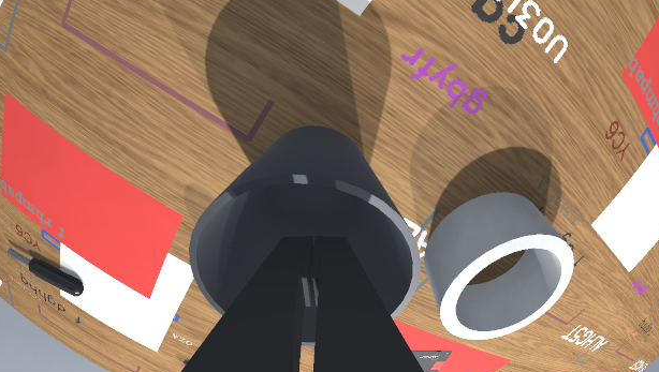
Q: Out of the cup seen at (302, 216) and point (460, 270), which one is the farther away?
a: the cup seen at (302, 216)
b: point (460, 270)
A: a
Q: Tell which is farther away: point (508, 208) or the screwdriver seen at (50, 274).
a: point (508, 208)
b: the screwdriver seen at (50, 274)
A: b
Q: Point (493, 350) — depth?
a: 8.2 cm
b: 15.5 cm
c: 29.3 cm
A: c
